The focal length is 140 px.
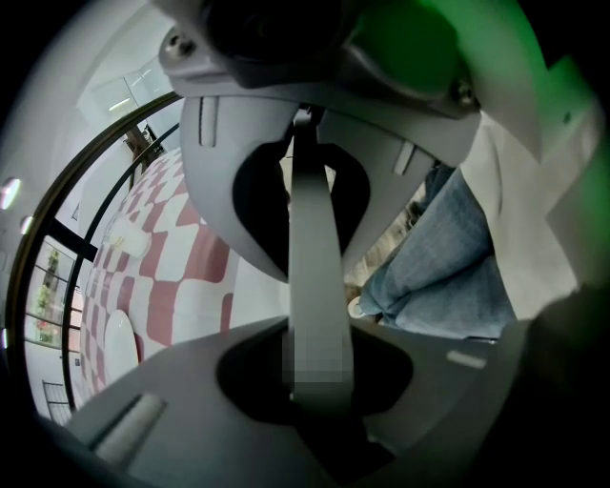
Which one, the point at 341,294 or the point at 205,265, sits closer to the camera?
the point at 341,294

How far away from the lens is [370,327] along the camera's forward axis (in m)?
0.057

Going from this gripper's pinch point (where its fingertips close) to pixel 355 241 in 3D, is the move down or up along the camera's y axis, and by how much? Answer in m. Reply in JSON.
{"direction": "up", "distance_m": 0.054}

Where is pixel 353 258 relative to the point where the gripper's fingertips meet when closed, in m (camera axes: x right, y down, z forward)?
(0.024, -0.042, -0.010)

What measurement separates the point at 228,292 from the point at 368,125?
219 mm

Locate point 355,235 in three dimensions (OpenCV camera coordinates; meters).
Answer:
(0.029, -0.004, 0.086)

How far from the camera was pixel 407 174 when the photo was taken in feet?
0.186

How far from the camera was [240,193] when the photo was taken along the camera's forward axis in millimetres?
63

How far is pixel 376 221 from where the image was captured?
0.078 metres

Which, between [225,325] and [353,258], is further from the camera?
[225,325]

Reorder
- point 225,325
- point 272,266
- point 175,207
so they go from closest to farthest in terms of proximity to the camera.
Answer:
1. point 272,266
2. point 225,325
3. point 175,207

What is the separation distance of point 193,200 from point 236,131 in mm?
42

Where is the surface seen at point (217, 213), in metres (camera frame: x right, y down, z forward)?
(-0.047, -0.015, 0.066)

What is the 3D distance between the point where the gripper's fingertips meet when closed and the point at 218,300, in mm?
133

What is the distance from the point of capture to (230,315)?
0.561 feet

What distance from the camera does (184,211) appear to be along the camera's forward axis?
0.682 feet

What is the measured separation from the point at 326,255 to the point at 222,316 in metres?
0.184

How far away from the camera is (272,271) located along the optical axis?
0.102m

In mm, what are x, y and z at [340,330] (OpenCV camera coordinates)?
(9, 24, 36)

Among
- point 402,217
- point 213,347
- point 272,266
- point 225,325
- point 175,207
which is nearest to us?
point 213,347

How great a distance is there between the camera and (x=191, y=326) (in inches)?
4.85

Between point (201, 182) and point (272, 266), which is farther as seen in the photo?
point (272, 266)

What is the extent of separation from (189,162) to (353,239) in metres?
0.096

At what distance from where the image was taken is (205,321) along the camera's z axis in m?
0.134

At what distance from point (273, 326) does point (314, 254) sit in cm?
4.3

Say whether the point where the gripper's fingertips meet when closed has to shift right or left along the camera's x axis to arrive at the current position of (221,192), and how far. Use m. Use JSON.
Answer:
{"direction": "left", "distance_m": 0.048}

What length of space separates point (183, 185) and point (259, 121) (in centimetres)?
34.9
